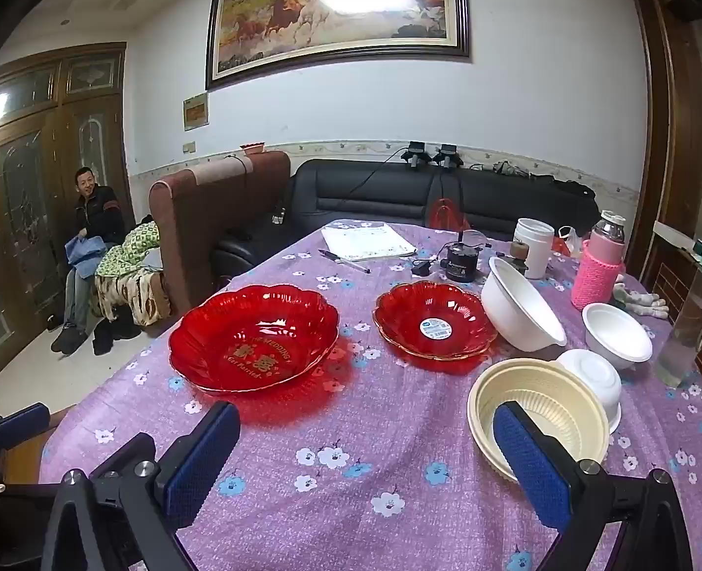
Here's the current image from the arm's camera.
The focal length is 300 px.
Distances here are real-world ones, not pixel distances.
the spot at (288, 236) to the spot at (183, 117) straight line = 170 cm
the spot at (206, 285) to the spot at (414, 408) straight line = 142 cm
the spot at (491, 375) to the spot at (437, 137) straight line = 165 cm
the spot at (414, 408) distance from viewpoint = 28 cm
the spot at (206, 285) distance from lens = 144 cm
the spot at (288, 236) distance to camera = 158 cm
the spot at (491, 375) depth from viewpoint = 26 cm
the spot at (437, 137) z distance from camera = 156 cm
